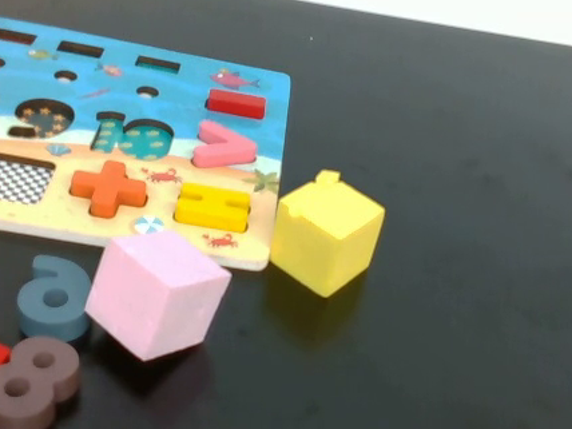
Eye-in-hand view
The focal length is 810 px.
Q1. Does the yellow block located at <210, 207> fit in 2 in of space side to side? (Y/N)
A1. Y.

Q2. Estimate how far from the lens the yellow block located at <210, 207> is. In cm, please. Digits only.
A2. 32.1

